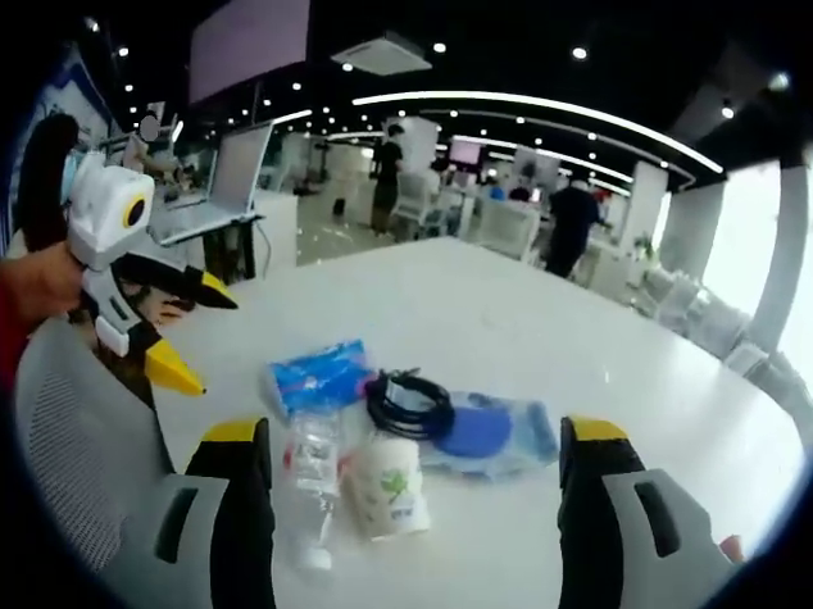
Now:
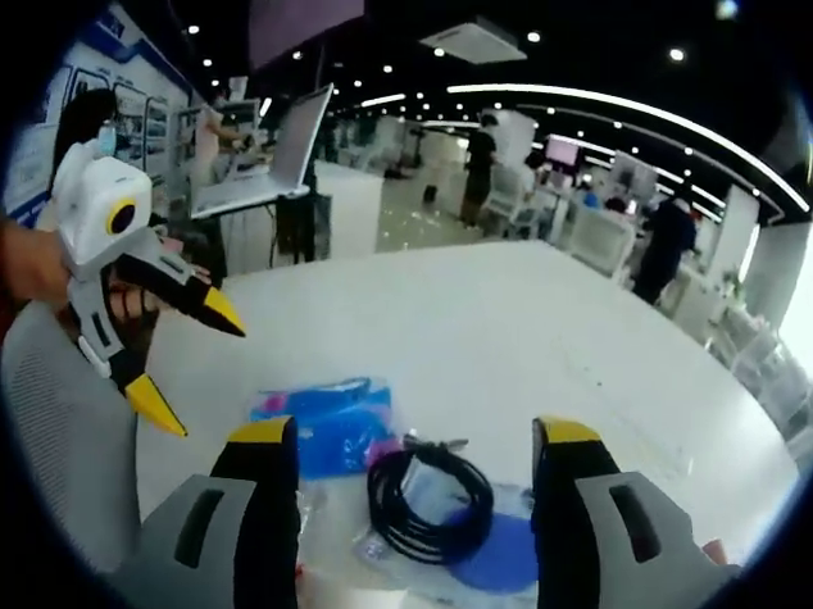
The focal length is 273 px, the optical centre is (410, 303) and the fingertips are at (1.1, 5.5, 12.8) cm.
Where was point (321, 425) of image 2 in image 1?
[323, 370]
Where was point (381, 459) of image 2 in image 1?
[368, 386]
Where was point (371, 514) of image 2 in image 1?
[373, 420]
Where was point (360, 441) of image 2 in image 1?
[351, 381]
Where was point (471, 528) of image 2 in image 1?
[442, 413]
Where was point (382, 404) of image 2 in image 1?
[359, 352]
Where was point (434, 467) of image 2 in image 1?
[403, 386]
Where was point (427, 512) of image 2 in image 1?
[411, 407]
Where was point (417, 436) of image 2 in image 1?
[386, 368]
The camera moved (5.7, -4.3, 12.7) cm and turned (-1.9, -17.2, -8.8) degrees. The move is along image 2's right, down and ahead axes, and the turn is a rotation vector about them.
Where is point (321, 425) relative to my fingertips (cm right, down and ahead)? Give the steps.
Same point in image 1: (323, 370)
Lens distortion: large, but it has little effect on this depth
With the camera's turn undone = (323, 370) rotated by (1.9, 17.2, 8.8) degrees = (400, 350)
Shift in x = 400 - 321 = 79 px
Pixels from centre = 400 - 410 = -10 px
Depth = (focal length * move right - pixels from centre * move ahead) / shift = (273 * 5.7 - (-10) * 12.7) / 79 = (1556.1 - (-127)) / 79 = 1683.1 / 79 = 21.3 cm
Right of the camera: about -7.9 cm
Down from the camera: about 10.7 cm
Offset = (right, down, depth) - fingertips = (-7.9, 10.7, 21.3) - (1.1, 5.5, 12.8) = (-9.0, 5.2, 8.5) cm
Is that point where the fingertips would close? no
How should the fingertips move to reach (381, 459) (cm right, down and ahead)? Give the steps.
Same point in image 1: (368, 386)
Lens distortion: too large to triangulate
Estimated depth: about 21.1 cm
Right of the camera: about -2.6 cm
Down from the camera: about 13.8 cm
Offset = (right, down, depth) - fingertips = (-2.6, 13.8, 21.1) - (1.1, 5.5, 12.8) = (-3.7, 8.3, 8.3) cm
Is that point where the fingertips would close? no
